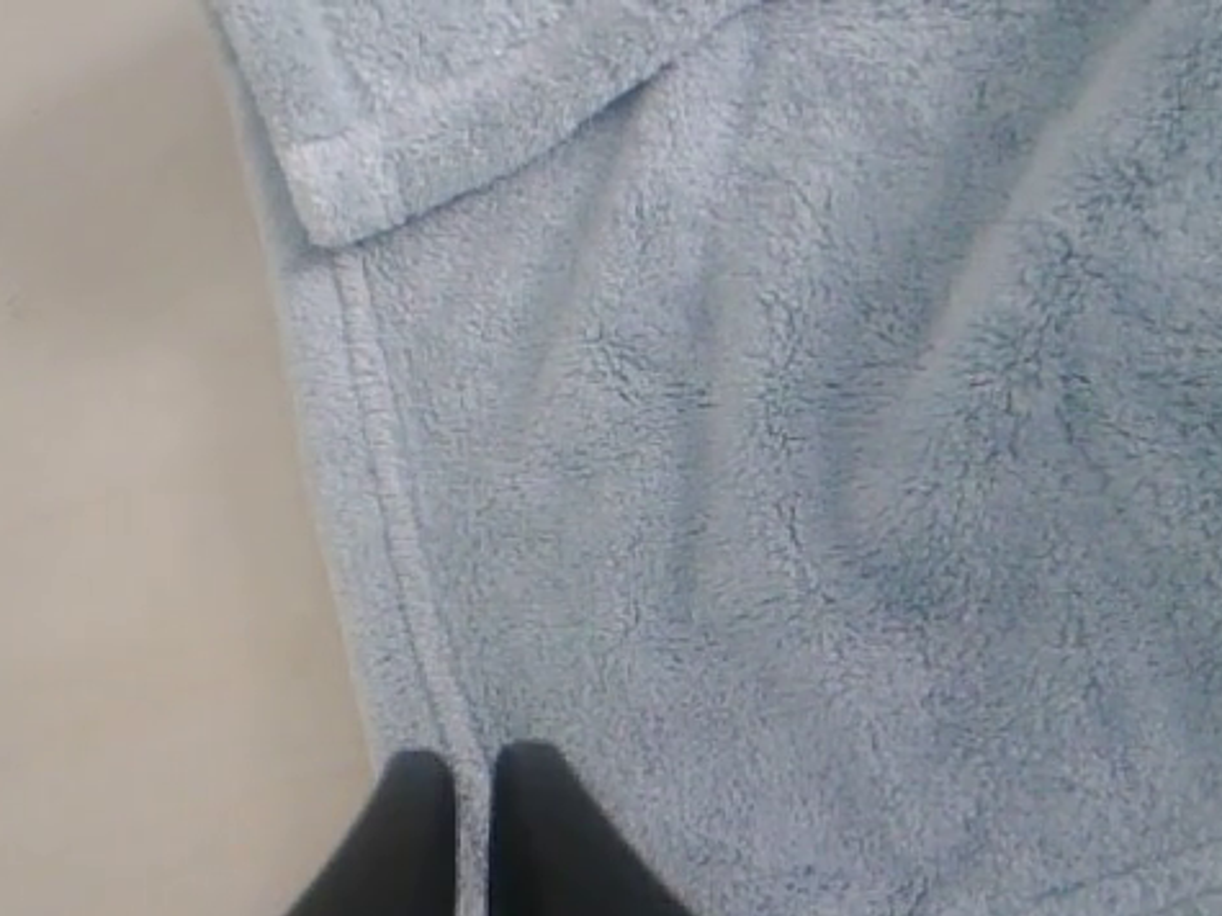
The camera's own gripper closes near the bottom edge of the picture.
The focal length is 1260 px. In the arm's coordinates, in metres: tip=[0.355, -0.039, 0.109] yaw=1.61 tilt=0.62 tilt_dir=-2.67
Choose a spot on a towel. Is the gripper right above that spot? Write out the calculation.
Towel: pixel (798, 374)
Spot straight below the gripper: (667, 859)
Error right in the picture ≈ 0.028 m
Error up in the picture ≈ 0.092 m
Picture right, in the arm's axes = (cos(yaw), sin(yaw)) = (cos(1.61), sin(1.61)) = (-0.039, 0.999)
Picture up, in the arm's axes = (-sin(yaw), cos(yaw)) = (-0.999, -0.039)
Move = error right × picture right + error up × picture up = 0.028 × (-0.039, 0.999) + 0.092 × (-0.999, -0.039) = (-0.093, 0.024) m
Goal = tip + move = (0.355, -0.039) + (-0.093, 0.024) = (0.262, -0.015) m
Distance to move = √((-0.093)² + 0.024²) = 0.096 m
Lined up (within 0.02 m)? 0.096 ≥ 0.02, so no
